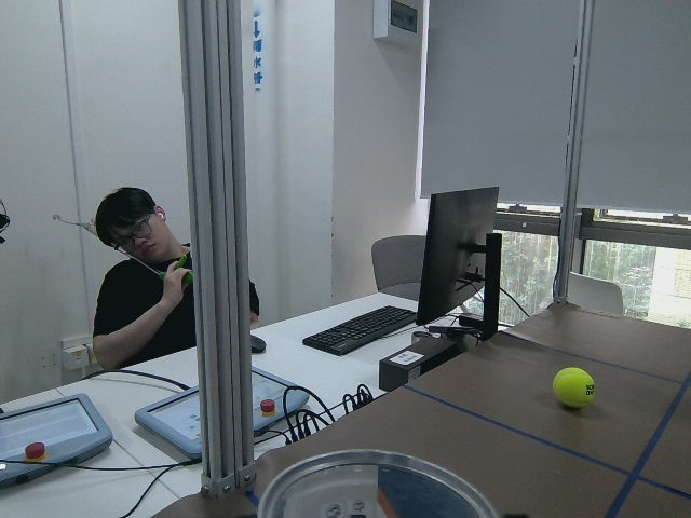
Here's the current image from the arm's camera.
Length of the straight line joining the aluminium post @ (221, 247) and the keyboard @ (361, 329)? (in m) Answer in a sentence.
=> It's about 0.98 meters.
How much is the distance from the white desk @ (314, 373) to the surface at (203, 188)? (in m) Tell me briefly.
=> Looks like 0.77 meters.
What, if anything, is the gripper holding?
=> Nothing that can be seen.
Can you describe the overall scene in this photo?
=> A person in a black shirt and glasses sits at a white desk in a bright room with white walls and windows with pale blinds. The desk holds a keyboard, a monitor and two tablet-like control panels with red buttons. In the foreground, a brown surface marked with blue lines has a yellow-green ball on it, and a vertical metal post stands in front of the desk.
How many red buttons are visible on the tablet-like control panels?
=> There are two red buttons.
